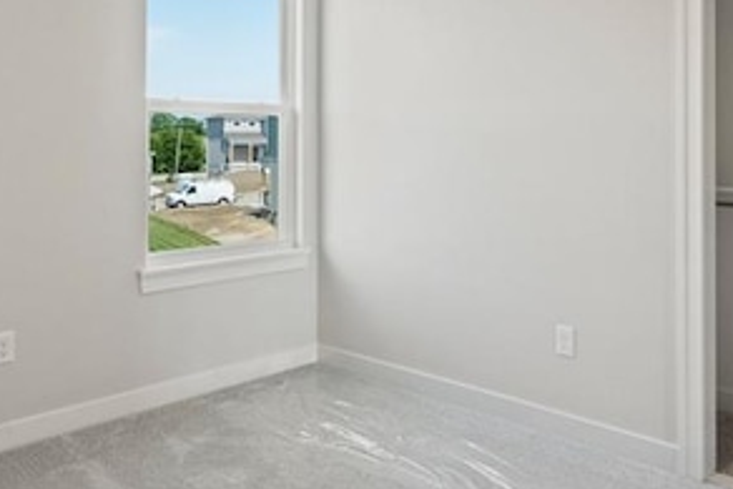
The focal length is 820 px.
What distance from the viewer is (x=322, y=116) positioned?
430 cm

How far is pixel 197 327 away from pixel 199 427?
55cm

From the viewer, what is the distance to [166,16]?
3696mm

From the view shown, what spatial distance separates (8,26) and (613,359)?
265 cm

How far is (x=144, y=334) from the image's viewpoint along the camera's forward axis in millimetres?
3696

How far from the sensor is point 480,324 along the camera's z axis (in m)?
3.67

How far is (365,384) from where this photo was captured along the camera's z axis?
4.06m

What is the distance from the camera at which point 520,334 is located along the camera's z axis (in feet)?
11.5

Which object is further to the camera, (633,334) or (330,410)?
(330,410)

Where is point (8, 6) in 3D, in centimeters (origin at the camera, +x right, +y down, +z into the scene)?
(-136, -92, 311)

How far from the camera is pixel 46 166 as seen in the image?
130 inches

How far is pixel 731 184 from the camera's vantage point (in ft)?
11.8

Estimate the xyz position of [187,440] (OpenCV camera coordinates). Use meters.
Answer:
(-0.69, 0.75, 3.35)

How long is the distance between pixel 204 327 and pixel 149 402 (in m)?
0.41

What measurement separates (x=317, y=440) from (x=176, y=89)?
168 centimetres

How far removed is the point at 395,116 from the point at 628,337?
4.99ft

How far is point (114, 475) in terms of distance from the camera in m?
3.03

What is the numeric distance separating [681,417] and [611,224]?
736mm

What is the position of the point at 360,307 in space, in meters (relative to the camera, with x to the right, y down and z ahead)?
(-0.03, 0.30, 4.22)

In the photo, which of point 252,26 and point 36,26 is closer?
point 36,26
